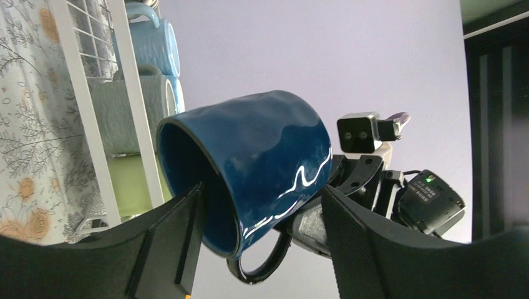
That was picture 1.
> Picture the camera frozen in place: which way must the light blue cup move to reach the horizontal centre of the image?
Right
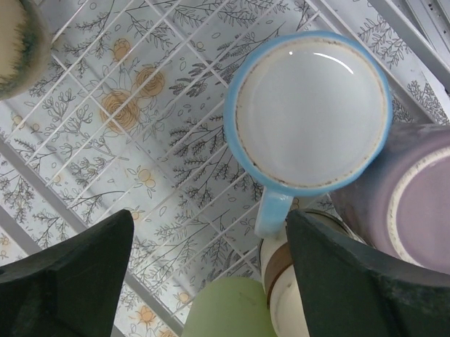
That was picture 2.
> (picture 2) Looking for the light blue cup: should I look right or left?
Right
